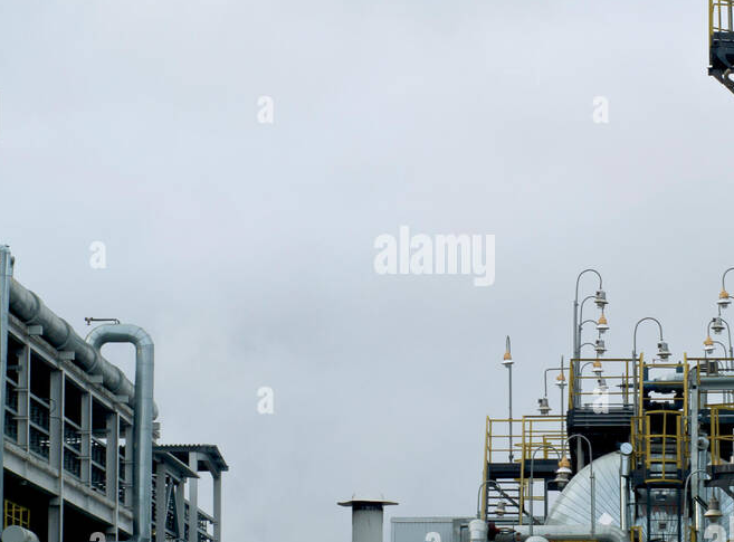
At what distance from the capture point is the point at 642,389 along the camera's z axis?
42.2m

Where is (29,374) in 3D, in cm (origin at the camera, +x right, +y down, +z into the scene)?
(-899, 278, 4724)

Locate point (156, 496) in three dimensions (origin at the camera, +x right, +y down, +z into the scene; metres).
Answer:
(-7.42, 7.98, 62.33)

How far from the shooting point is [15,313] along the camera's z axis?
45.7 meters

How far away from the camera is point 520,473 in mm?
46835

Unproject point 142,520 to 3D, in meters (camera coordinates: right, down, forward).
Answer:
(-6.50, 7.22, 51.05)

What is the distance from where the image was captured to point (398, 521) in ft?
147

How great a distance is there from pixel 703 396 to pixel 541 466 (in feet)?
18.9

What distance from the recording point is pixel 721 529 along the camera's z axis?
36541mm

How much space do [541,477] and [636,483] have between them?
265 inches

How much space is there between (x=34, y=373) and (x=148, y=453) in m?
4.69

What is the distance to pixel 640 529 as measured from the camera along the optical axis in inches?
1547

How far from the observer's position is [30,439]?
50282mm

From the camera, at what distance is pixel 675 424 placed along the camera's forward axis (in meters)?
44.8

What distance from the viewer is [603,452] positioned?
46.6m
